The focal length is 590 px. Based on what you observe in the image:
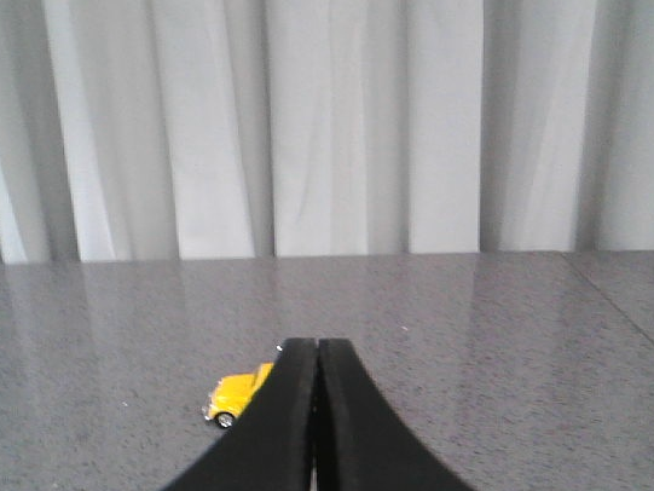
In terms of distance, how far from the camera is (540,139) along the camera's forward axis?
75.3cm

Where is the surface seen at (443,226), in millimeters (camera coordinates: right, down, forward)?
(156, -25, 804)

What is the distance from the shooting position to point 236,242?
80.9 centimetres

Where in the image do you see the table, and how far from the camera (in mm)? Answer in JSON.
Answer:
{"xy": [635, 324], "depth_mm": 633}

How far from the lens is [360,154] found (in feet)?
2.494

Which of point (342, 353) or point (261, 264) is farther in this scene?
point (261, 264)

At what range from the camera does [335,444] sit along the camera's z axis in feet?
0.257

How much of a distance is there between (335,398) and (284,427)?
0.011 metres

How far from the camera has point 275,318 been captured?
2.129ft

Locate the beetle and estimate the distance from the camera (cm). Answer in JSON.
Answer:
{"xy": [237, 396], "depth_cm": 47.5}

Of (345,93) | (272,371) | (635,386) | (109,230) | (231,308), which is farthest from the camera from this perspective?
(109,230)

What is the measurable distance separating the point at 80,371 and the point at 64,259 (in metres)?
0.315

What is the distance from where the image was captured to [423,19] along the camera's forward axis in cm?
70.0

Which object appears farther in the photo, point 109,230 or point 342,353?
point 109,230

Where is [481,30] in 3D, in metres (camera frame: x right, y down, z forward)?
(0.183, -0.254, 0.708)

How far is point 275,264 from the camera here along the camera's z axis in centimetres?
78.9

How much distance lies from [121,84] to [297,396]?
28.30 inches

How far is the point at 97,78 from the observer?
719mm

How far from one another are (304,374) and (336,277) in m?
0.650
